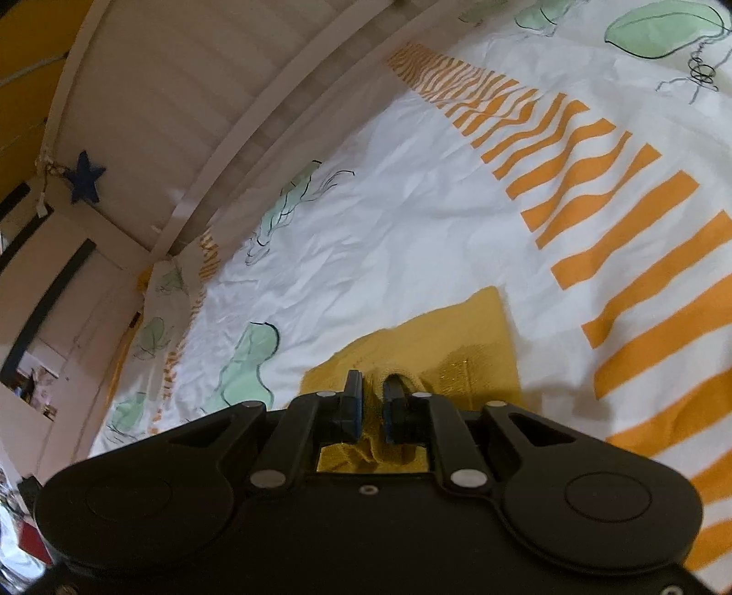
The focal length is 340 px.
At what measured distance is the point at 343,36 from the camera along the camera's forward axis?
0.714 m

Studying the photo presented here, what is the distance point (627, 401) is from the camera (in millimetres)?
97

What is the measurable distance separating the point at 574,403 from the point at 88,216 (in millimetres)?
1680

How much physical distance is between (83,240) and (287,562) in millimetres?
1588

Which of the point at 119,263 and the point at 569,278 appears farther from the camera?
the point at 119,263

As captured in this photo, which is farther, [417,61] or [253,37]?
[253,37]

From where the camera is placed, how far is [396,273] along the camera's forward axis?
0.255m

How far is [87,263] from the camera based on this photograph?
1.046 m

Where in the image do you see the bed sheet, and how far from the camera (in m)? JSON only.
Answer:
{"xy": [412, 220], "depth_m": 0.273}

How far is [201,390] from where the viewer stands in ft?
1.673

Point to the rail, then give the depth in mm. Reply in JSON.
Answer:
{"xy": [221, 162], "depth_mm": 995}

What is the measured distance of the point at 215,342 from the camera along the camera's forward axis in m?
0.574

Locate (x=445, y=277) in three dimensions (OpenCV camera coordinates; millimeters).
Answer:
(48, -15, 213)

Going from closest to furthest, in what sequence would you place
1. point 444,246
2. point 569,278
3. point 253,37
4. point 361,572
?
point 361,572, point 569,278, point 444,246, point 253,37

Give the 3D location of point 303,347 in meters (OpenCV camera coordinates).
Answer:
(-0.058, 0.039, 0.287)

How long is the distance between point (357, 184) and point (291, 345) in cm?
23.9

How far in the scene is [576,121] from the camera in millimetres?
182

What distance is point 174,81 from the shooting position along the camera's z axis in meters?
0.804

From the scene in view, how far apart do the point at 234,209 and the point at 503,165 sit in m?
0.945
